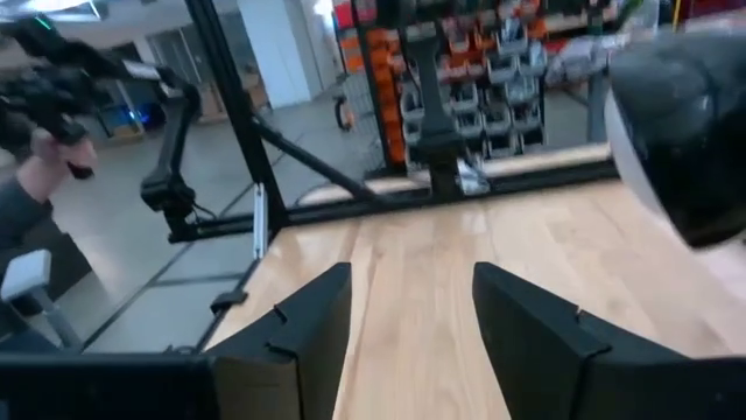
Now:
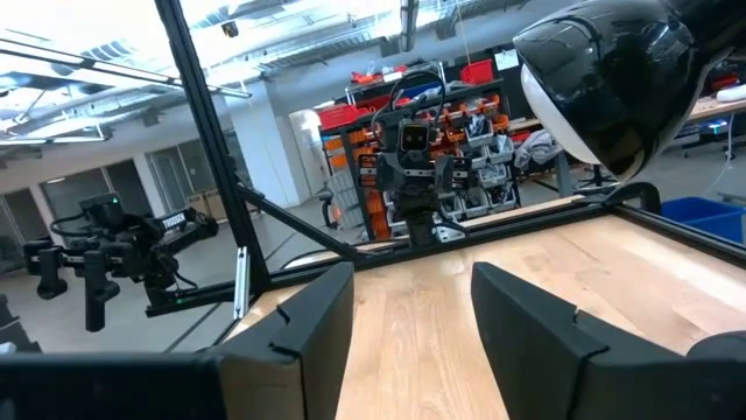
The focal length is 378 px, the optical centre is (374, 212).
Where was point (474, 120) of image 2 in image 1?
[508, 26]
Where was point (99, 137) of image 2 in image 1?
[95, 15]
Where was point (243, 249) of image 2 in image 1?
[259, 186]
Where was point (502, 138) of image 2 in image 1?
[537, 49]
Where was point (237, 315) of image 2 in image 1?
[257, 255]
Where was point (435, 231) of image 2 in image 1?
[458, 182]
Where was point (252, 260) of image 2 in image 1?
[269, 198]
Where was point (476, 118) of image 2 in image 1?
[510, 23]
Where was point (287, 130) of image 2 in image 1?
[297, 14]
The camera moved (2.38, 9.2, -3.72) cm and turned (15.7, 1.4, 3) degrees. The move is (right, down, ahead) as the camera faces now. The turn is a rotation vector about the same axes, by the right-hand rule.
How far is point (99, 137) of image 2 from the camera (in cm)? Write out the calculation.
Match in image 1: (95, 15)
Lens distortion: small
With the camera's turn undone = (95, 15) rotated by (-15.7, -1.4, -3) degrees = (100, 144)
Shift in y = 144 − 137 = 7 px, too small to triangulate
Depth ≈ 525.3 cm
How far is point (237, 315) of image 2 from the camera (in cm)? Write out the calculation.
Match in image 1: (257, 255)
Lens distortion: small
With the camera's turn undone = (257, 255) rotated by (-15.7, -1.4, -3) degrees = (243, 374)
Shift in y = 374 − 315 = 59 px
Pixels from centre = 374 − 212 = 162 px
Depth = (focal length × move down − pixels from centre × move ahead) ÷ shift = (378 × 9.2 − 162 × (-3.72)) ÷ 59 = (3477.6 − (-602.64)) ÷ 59 = 4080.24 ÷ 59 = 69.2 cm
